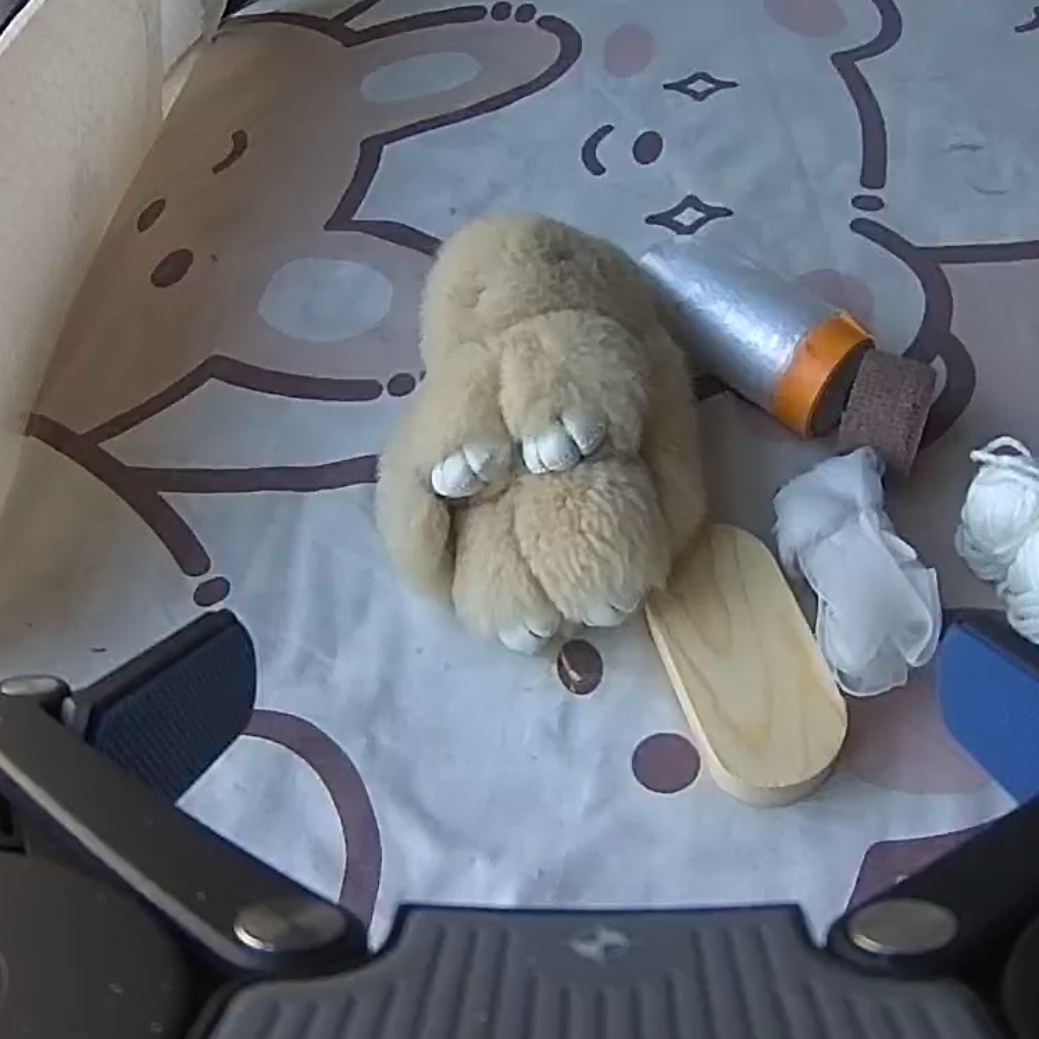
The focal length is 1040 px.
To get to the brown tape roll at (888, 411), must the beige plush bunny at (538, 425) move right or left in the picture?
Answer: Right
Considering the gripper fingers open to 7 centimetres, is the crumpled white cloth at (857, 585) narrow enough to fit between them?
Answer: Yes
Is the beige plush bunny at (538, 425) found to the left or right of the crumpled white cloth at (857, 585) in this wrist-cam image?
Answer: Left
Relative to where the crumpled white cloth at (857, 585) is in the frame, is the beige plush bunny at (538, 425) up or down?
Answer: Up
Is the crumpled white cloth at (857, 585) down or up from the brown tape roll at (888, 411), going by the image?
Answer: Down
